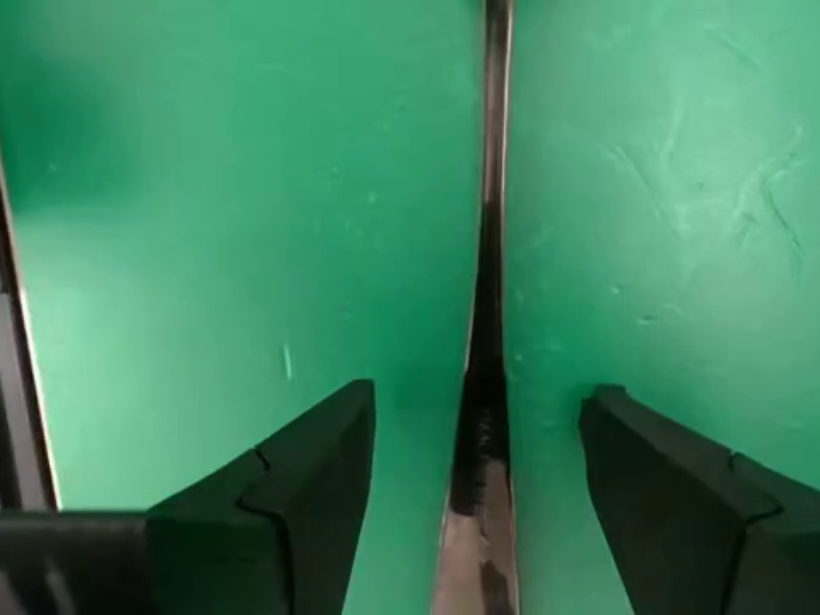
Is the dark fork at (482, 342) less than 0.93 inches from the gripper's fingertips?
Yes.
